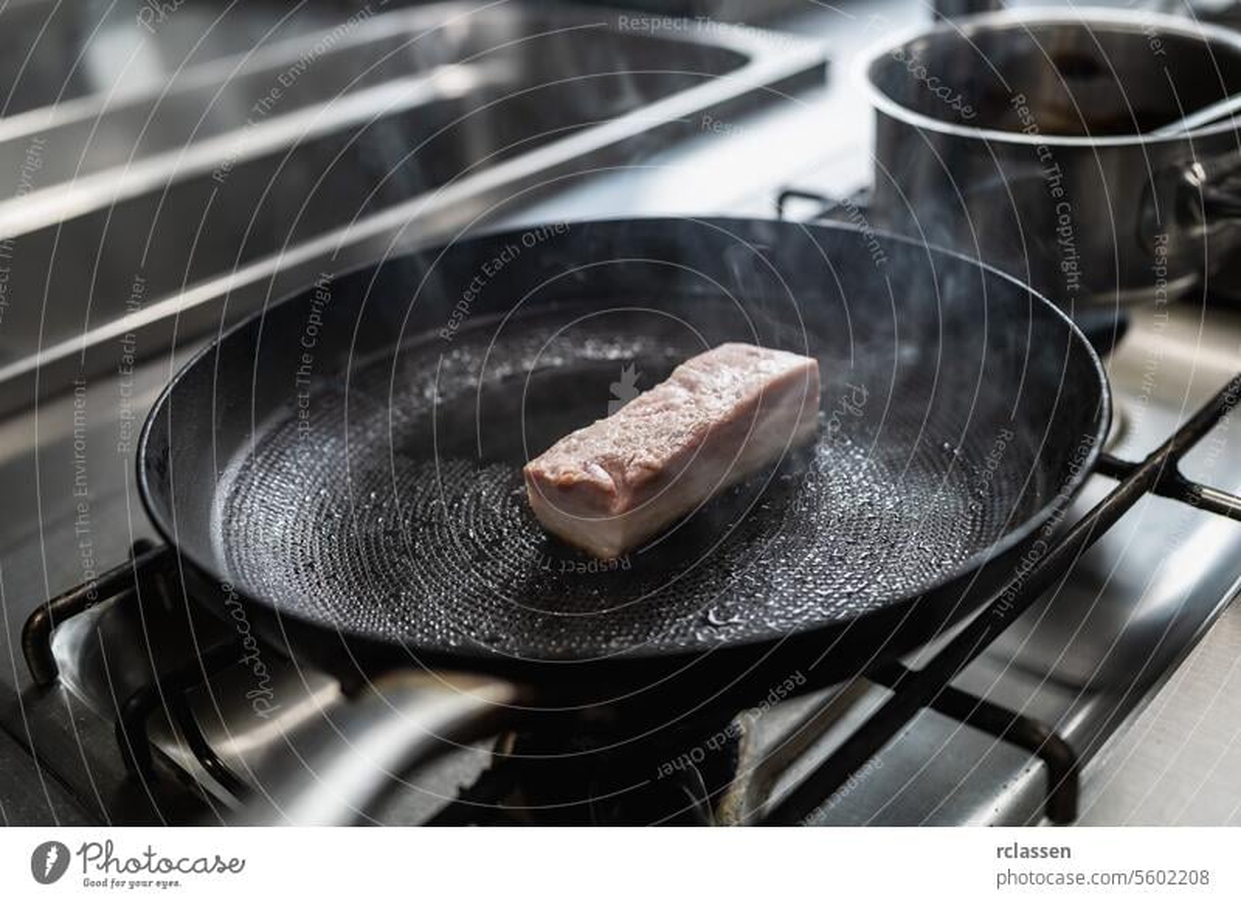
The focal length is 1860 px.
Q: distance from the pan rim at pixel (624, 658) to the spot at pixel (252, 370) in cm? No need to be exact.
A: 21 centimeters
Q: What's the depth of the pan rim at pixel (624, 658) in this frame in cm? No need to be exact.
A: 47 centimeters
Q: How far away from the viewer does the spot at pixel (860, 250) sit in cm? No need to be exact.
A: 66 centimeters
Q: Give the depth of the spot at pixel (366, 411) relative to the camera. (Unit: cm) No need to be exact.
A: 65 centimeters
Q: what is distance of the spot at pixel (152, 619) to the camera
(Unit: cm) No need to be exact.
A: 58 centimeters
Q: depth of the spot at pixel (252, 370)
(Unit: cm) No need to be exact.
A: 63 centimeters
